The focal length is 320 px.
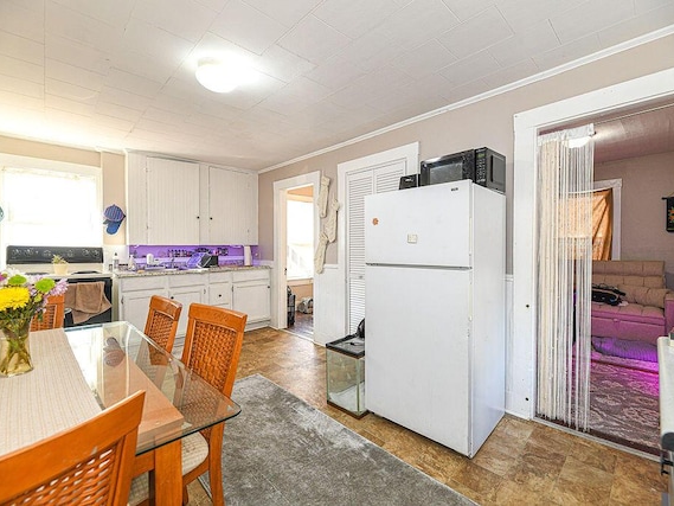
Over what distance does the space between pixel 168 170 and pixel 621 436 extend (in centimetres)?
526

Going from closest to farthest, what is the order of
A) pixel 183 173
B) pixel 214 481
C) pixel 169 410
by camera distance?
pixel 169 410, pixel 214 481, pixel 183 173

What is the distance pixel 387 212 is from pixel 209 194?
11.0ft

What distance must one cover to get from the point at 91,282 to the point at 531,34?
171 inches

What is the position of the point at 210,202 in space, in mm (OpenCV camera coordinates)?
(-1886, -757, 4769)

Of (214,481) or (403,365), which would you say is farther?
(403,365)

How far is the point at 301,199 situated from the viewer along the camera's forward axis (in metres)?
6.42

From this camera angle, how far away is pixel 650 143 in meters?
4.08

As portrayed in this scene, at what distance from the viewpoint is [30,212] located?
365 centimetres

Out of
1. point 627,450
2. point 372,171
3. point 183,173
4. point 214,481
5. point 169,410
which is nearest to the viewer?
point 169,410

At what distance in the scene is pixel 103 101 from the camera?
267cm

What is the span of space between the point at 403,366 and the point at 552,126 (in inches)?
79.6

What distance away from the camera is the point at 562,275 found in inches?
89.9

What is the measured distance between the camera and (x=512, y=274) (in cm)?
247

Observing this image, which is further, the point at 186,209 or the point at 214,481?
the point at 186,209

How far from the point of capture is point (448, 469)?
1884mm

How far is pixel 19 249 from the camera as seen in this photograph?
137 inches

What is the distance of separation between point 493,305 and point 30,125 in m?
4.57

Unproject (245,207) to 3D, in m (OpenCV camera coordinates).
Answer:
(-1.47, -0.73, 5.18)

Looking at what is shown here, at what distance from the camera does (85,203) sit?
397cm

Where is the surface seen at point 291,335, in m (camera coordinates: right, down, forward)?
(-0.65, 1.19, 4.61)

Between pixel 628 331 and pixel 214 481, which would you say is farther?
pixel 628 331

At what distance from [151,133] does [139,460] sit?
3368mm
